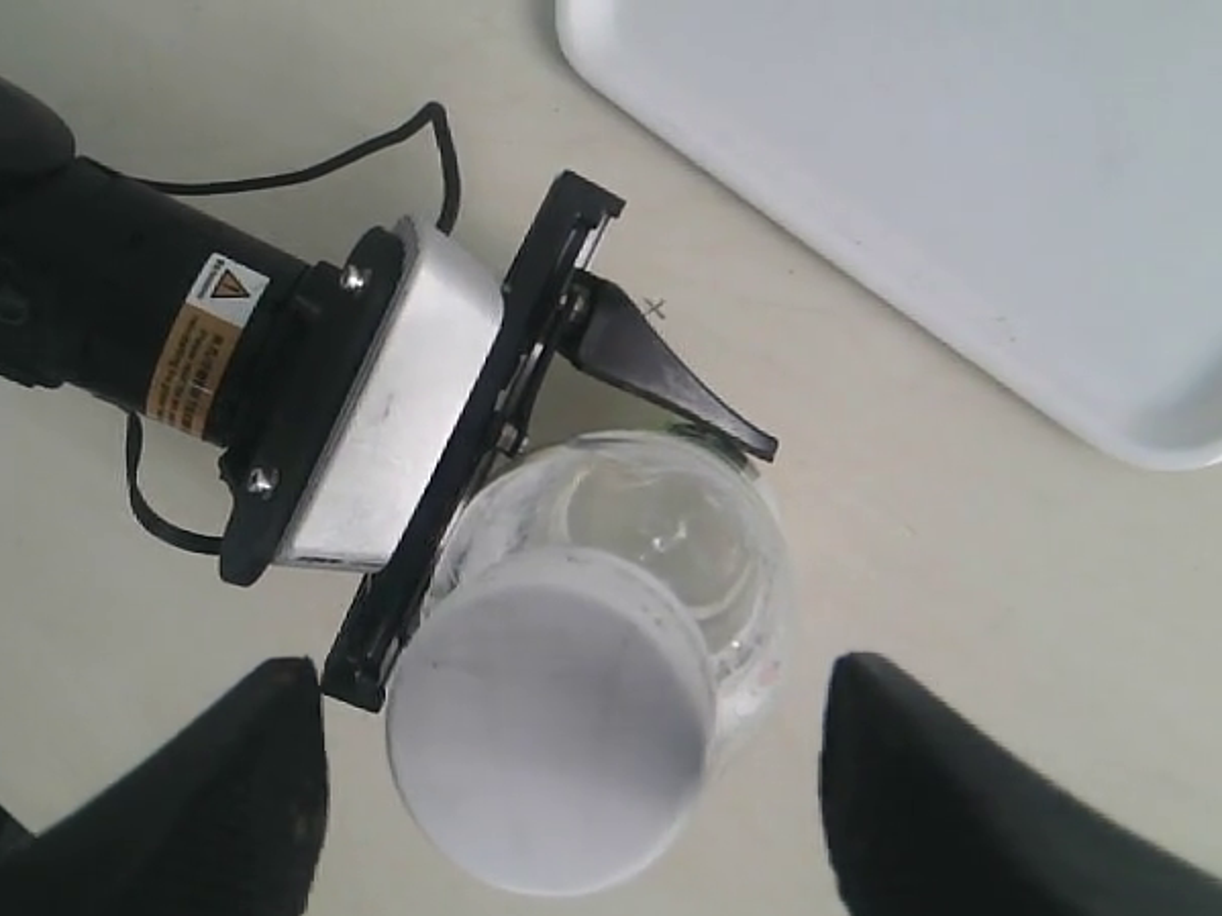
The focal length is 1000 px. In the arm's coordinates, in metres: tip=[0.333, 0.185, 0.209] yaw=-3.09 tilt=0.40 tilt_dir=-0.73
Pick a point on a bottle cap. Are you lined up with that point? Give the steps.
Bottle cap: at (547, 745)
Going straight down, the gripper lands at: (579, 733)
Offset right in the image ≈ -0.003 m
Offset up in the image ≈ -0.001 m
Image right, in the arm's axes = (cos(yaw), sin(yaw)) = (cos(-3.09), sin(-3.09)) = (-0.999, -0.052)
Image up, in the arm's axes = (-sin(yaw), cos(yaw)) = (0.052, -0.999)
Move = offset right · image right + offset up · image up = -0.003 · (-0.999, -0.052) + (-0.001) · (0.052, -0.999) = (0.003, 0.001) m
New position = tip + move = (0.333, 0.185) + (0.003, 0.001) = (0.336, 0.186) m
Distance to move = √(0.003² + 0.001²) = 0.003 m
Lined up (within 0.02 m)? 0.003 < 0.02, so yes
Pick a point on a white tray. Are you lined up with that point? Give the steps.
White tray: at (980, 205)
Going straight down, the gripper lands at: (579, 733)
Offset right in the image ≈ 0.066 m
Offset up in the image ≈ 0.099 m
Image right, in the arm's axes = (cos(yaw), sin(yaw)) = (cos(-3.09), sin(-3.09)) = (-0.999, -0.052)
Image up, in the arm's axes = (-sin(yaw), cos(yaw)) = (0.052, -0.999)
Move = offset right · image right + offset up · image up = 0.066 · (-0.999, -0.052) + 0.099 · (0.052, -0.999) = (-0.061, -0.102) m
New position = tip + move = (0.333, 0.185) + (-0.061, -0.102) = (0.272, 0.083) m
Distance to move = √((-0.061)² + (-0.102)²) = 0.119 m
Lined up (within 0.02 m)? 0.119 ≥ 0.02, so no
